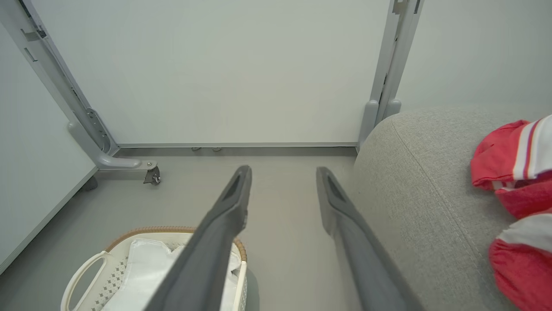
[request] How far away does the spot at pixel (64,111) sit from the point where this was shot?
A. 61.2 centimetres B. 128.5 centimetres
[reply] A
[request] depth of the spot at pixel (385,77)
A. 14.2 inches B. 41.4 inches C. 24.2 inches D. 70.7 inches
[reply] C
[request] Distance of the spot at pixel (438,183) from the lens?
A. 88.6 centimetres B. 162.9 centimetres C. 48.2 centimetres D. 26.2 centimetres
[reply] D
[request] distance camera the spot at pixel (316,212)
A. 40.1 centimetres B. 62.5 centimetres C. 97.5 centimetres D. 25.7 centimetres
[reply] B
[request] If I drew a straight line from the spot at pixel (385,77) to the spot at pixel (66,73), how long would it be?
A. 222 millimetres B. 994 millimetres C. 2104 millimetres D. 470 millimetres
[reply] B
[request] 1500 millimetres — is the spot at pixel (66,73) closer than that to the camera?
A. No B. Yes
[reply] B
